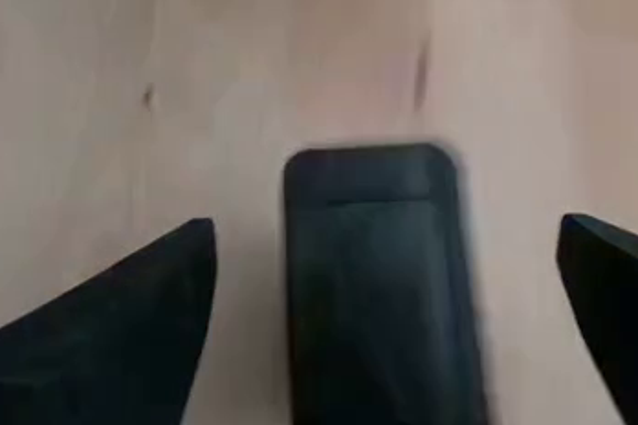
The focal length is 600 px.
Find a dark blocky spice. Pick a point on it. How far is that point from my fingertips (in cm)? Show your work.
Where the fingertips would meet: at (383, 251), depth ≈ 10.9 cm
Dark blocky spice: at (378, 284), depth ≈ 8.9 cm
Ahead = object depth − fingertip depth = 8.9 − 10.9 = -2.0 cm
Right of the fingertips ≈ -0.3 cm
Down from the fingertips ≈ 0.2 cm
Total distance = √(ahead² + right² + down²) = √((-2.0)² + (-0.3)² + 0.2²) = 2.0 cm
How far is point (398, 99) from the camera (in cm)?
18.9
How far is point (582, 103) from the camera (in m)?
0.189
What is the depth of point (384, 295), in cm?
8.8
